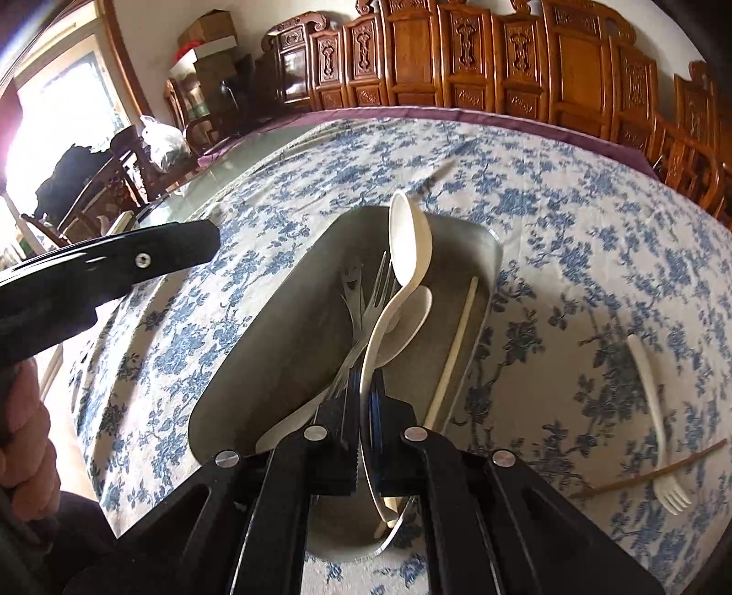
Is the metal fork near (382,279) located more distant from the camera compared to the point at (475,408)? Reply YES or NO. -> YES
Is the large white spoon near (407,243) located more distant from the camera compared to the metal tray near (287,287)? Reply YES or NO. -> NO
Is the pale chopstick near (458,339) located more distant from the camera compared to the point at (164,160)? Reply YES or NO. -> NO
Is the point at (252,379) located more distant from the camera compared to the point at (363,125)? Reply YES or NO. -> NO
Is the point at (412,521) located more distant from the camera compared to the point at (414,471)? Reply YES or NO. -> YES
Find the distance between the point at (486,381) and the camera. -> roughly 16.5 centimetres
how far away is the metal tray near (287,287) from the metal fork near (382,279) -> roughly 7.8 centimetres
